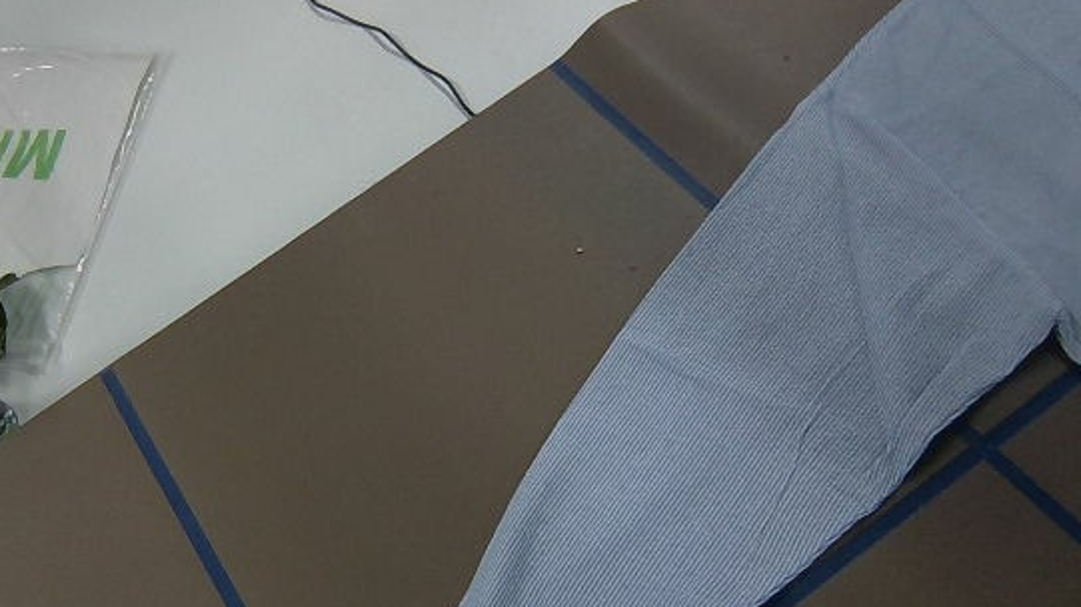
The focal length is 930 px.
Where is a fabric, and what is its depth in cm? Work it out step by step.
Position in the image: (888, 258)
Edge pixels: (662, 277), (889, 491)
Apparent size = sqrt((889 - 662)**2 + (491 - 277)**2) = 312 px
Real size ~ 18.8 cm
Depth = focal length * real size / apparent size = 930 * 18.8 / 312 = 56.0 cm
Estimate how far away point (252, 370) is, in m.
0.638
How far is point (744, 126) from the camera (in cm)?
64.1
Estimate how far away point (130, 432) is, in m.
0.637
